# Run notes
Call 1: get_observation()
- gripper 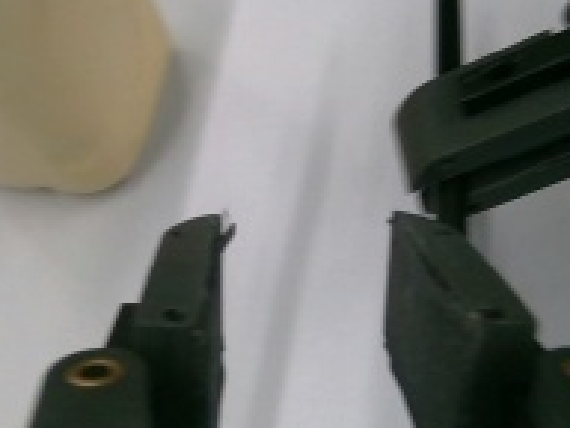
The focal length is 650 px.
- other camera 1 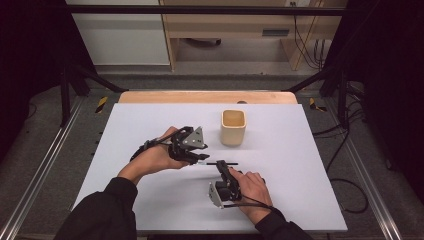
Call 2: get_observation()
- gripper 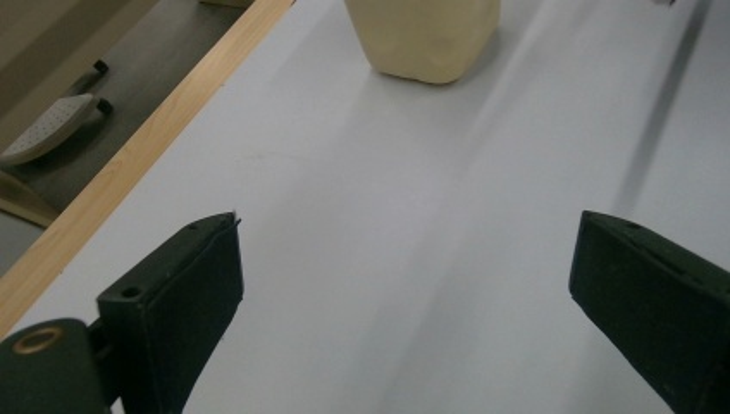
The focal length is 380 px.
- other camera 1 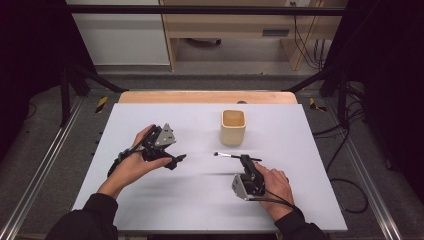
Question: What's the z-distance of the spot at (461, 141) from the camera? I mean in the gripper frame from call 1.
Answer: Approximately 14.4 cm.

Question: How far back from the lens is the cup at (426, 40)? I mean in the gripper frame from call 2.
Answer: Approximately 22.5 cm.

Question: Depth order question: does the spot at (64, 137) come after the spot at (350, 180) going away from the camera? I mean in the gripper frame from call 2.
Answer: Yes.

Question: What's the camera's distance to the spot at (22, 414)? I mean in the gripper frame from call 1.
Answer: Approximately 21.6 cm.

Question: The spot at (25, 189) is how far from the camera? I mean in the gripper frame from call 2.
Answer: Approximately 137.1 cm.

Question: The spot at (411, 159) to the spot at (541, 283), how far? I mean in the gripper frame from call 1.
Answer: Approximately 8.0 cm.

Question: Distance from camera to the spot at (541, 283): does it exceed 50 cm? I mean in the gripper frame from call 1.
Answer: No.

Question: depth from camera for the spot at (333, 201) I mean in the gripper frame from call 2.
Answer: Approximately 24.4 cm.

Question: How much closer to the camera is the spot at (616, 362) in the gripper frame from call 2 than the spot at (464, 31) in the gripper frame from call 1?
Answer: 8.6 cm.

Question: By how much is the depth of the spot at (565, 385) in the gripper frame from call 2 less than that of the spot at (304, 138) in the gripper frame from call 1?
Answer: 7.9 cm.

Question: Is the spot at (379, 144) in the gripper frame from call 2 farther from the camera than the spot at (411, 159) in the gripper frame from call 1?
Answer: Yes.

